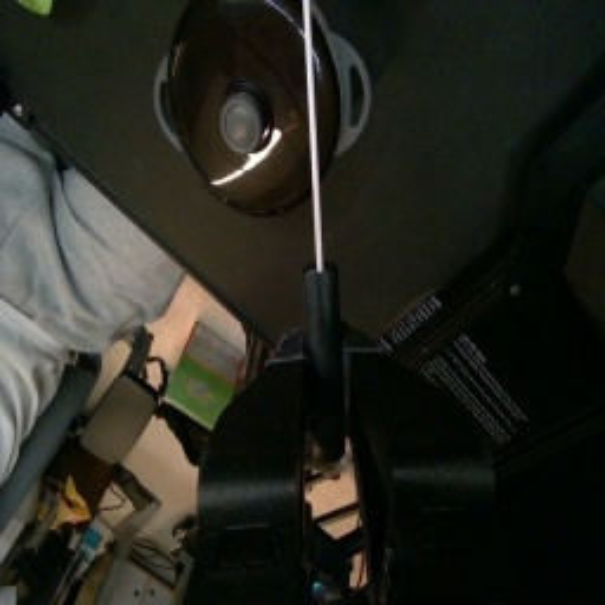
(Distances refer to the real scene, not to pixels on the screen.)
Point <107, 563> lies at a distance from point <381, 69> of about 318.7 centimetres.
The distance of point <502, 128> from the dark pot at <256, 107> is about 18.3 centimetres.
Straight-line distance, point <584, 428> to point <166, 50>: 47.9 centimetres.
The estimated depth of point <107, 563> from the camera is 265.1 centimetres.
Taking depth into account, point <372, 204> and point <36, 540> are 192.5 centimetres apart.
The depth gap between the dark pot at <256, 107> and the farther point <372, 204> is 10.3 centimetres.
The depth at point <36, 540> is 157.8 centimetres.
